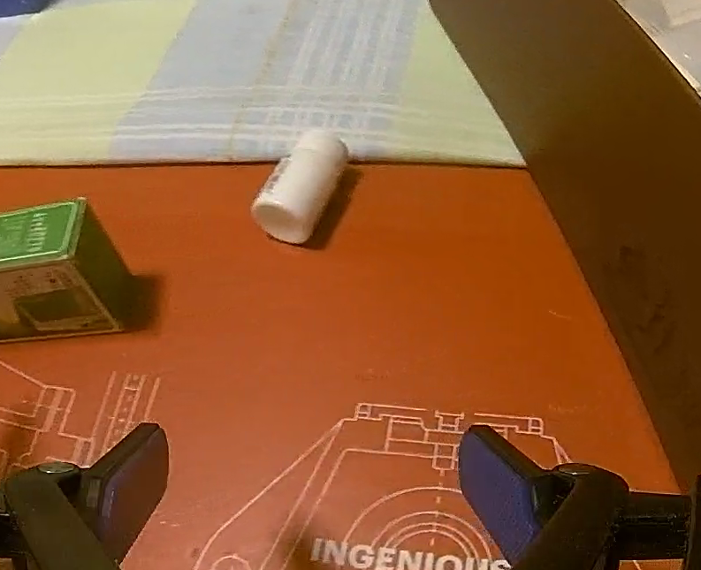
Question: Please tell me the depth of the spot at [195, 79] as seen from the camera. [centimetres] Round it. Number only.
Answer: 35

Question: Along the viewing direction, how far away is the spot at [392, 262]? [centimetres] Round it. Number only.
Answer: 27

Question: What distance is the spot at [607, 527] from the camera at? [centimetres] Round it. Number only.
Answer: 8

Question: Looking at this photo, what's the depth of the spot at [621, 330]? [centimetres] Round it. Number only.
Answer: 23

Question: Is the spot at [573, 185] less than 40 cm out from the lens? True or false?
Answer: true

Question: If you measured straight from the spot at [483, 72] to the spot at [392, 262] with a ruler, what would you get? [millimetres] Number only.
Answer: 109

